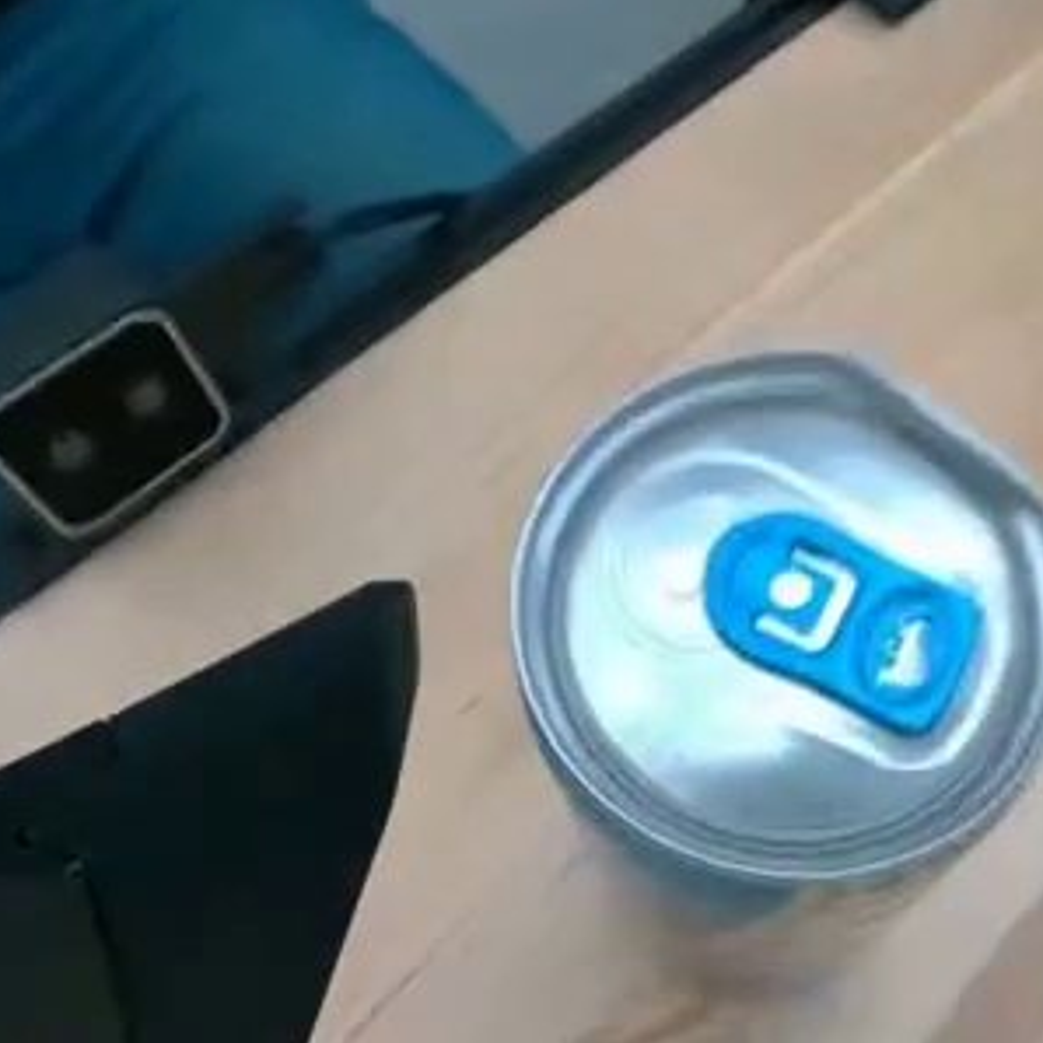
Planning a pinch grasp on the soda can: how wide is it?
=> 51 millimetres
